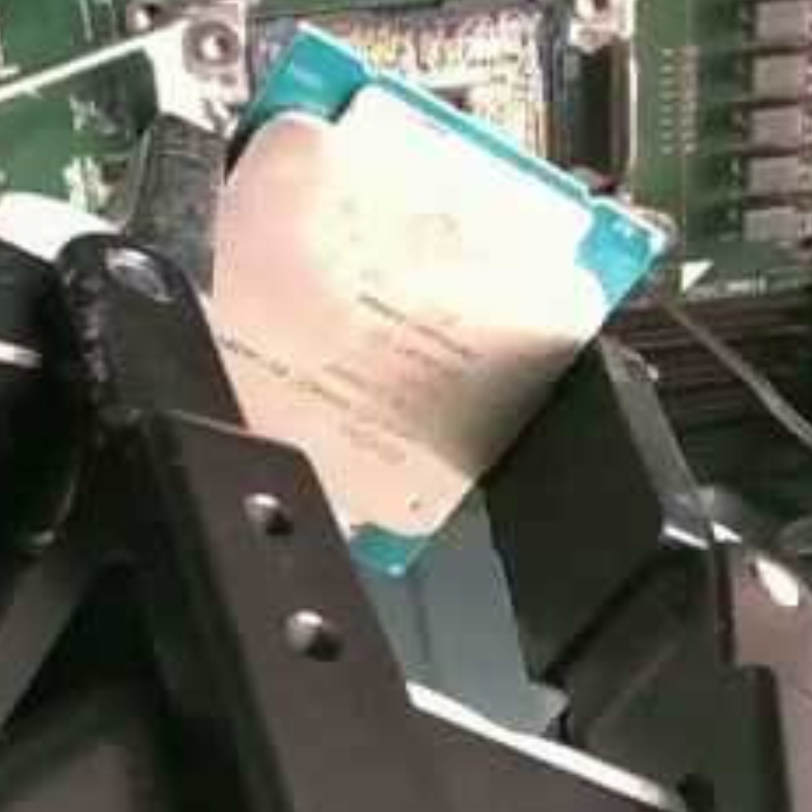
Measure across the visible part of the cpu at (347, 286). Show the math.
Actual size ≈ 4.1 cm
Edges: (221, 205), (536, 407)
Apparent size = √((536 − 221)² + (407 − 205)²) = 374 px
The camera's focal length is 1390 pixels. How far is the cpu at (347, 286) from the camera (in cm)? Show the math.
Depth = focal length × actual size / apparent size = 1390 × 4.1 / 374 = 15.2 cm
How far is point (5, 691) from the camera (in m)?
0.10
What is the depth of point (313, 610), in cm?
8.0
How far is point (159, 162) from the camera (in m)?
0.14
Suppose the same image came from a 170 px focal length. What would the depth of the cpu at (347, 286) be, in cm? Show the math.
Depth = focal length × actual size / apparent size = 170 × 4.1 / 374 = 1.9 cm
